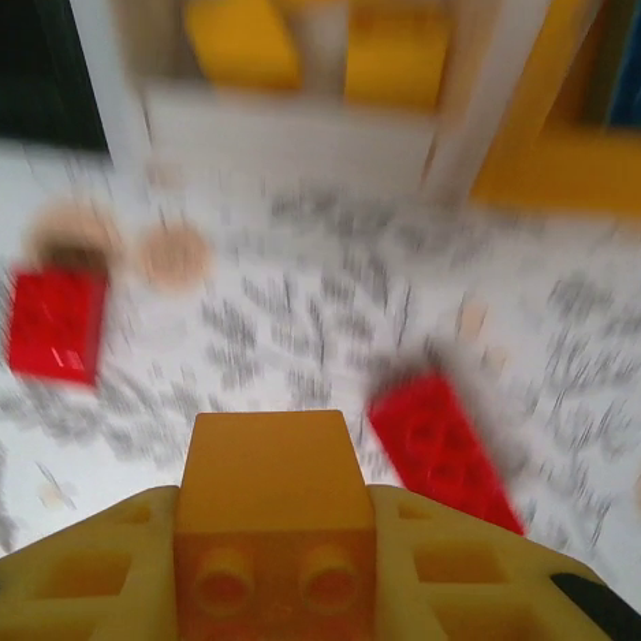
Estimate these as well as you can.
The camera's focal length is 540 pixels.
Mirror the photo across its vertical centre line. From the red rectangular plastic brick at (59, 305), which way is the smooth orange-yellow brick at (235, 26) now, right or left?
Left
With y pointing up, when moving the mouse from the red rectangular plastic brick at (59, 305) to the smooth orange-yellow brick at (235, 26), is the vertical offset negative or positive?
Positive
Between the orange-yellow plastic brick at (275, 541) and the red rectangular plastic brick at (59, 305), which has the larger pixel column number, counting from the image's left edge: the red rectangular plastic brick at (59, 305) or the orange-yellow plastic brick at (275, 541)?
The orange-yellow plastic brick
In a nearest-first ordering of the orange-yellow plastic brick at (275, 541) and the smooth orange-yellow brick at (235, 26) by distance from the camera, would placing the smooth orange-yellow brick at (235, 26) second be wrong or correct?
Correct
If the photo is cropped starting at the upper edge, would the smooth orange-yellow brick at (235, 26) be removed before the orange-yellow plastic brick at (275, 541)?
Yes
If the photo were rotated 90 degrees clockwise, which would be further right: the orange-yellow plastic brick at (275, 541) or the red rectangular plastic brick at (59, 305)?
The red rectangular plastic brick
